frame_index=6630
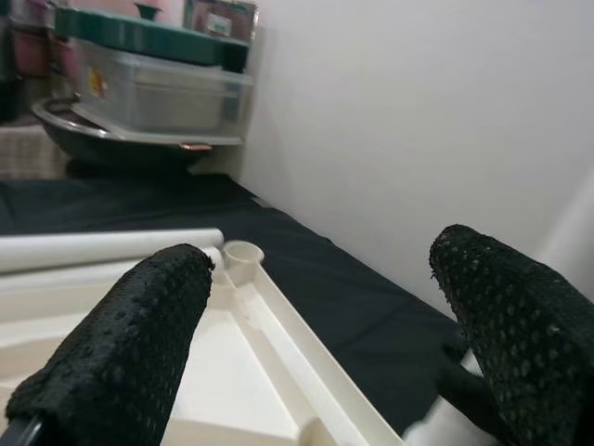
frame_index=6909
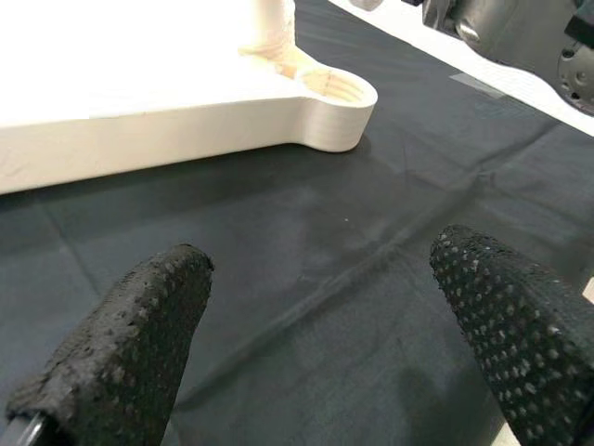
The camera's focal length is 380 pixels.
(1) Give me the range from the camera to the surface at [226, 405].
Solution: About 14.7 centimetres
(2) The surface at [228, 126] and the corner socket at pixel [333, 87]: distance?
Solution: About 10.7 centimetres
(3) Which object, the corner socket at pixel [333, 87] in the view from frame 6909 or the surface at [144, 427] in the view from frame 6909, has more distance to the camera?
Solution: The corner socket at pixel [333, 87] in the view from frame 6909
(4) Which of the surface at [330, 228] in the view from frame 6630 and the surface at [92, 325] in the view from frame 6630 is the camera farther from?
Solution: The surface at [330, 228] in the view from frame 6630
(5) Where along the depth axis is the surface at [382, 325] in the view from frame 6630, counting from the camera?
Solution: About 56.9 centimetres
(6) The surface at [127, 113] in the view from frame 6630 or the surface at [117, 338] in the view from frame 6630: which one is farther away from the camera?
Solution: The surface at [127, 113] in the view from frame 6630
